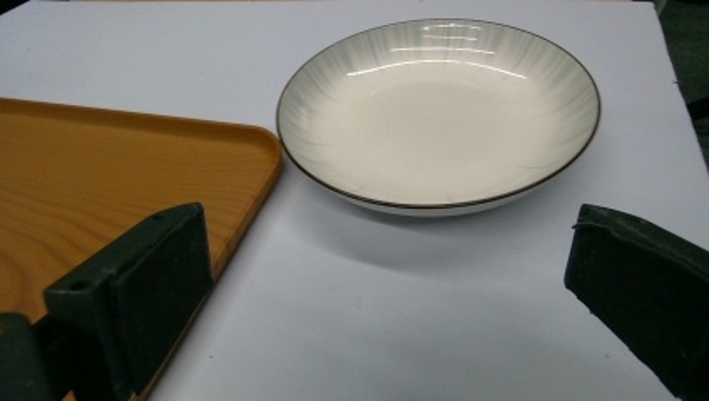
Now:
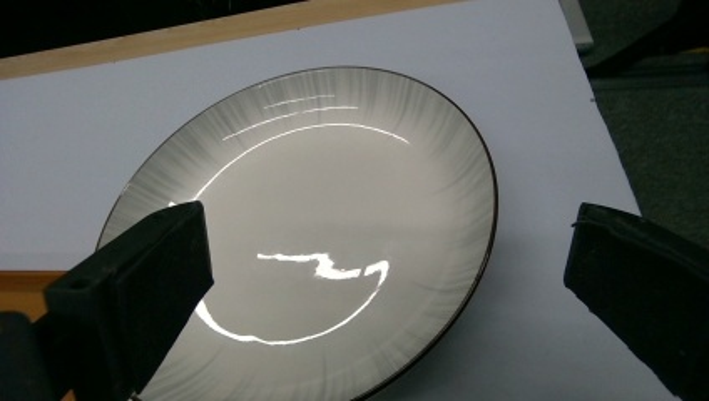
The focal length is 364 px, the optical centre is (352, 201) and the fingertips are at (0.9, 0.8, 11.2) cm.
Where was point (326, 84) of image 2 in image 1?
[459, 29]
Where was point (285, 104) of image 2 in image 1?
[419, 40]
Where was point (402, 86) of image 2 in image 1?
[523, 38]
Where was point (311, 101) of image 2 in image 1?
[442, 40]
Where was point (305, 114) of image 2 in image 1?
[435, 50]
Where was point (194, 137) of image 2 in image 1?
[347, 52]
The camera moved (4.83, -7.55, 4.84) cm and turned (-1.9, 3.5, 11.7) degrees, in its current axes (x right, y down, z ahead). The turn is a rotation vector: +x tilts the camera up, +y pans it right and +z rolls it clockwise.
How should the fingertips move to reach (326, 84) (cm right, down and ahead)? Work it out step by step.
Match in image 1: (459, 29)
Lens distortion: small
Corrected for the turn = (459, 29) rotated by (1.9, -3.5, -11.7) degrees = (399, 0)
Shift in y = 0 − 84 = -84 px
Pixels from centre = 0 − 201 = -201 px
Depth = (focal length × move down − pixels from centre × move ahead) ÷ shift = (364 × (-7.55) − (-201) × 4.84) ÷ (-84) = (-2748.2 − (-972.84)) ÷ (-84) = -1775.36 ÷ (-84) = 21.1 cm
Right of the camera = (x − centre x) × depth ÷ focal length = (326 − 352) × 21.1 ÷ 364 = -1.5 cm
Down from the camera = (y − centre y) × depth ÷ focal length = (84 − 201) × 21.1 ÷ 364 = -6.8 cm
Offset = (right, down, depth) − fingertips = (-1.5, -6.8, 21.1) − (0.9, 0.8, 11.2) = (-2.4, -7.6, 9.9) cm
Between the fingers? no
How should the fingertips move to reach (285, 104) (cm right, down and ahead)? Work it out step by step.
Match in image 1: (419, 40)
Lens distortion: small
Corrected for the turn = (419, 40) rotated by (1.9, -3.5, -11.7) degrees = (362, 18)
Shift in y = 18 − 104 = -86 px
Pixels from centre = 18 − 201 = -183 px
Depth = (focal length × move down − pixels from centre × move ahead) ÷ shift = (364 × (-7.55) − (-183) × 4.84) ÷ (-86) = (-2748.2 − (-885.72)) ÷ (-86) = -1862.48 ÷ (-86) = 21.7 cm
Right of the camera = (x − centre x) × depth ÷ focal length = (285 − 352) × 21.7 ÷ 364 = -4.0 cm
Down from the camera = (y − centre y) × depth ÷ focal length = (104 − 201) × 21.7 ÷ 364 = -5.8 cm
Offset = (right, down, depth) − fingertips = (-4.0, -5.8, 21.7) − (0.9, 0.8, 11.2) = (-4.9, -6.6, 10.5) cm
Between the fingers? no
